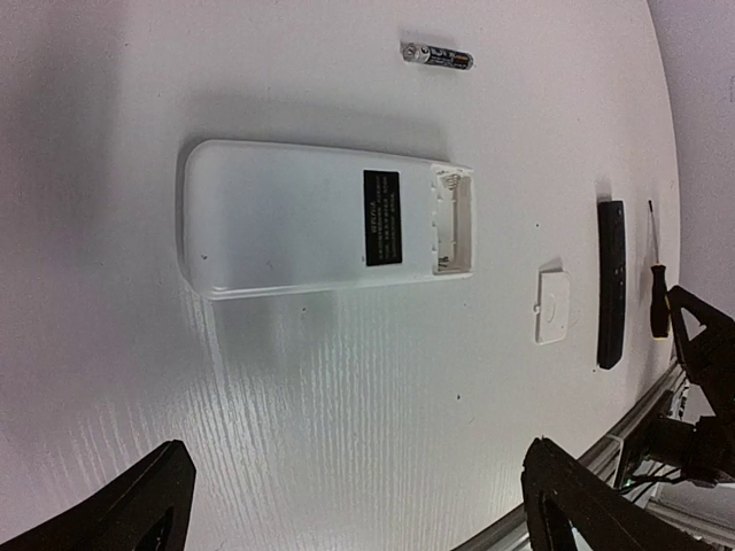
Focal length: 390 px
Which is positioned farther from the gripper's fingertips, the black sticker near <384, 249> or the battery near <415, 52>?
The battery.
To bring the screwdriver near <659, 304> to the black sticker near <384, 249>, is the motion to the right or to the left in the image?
Left.
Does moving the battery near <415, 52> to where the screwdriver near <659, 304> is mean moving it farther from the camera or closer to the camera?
Farther.
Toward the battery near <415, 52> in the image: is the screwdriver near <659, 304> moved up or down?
Up.
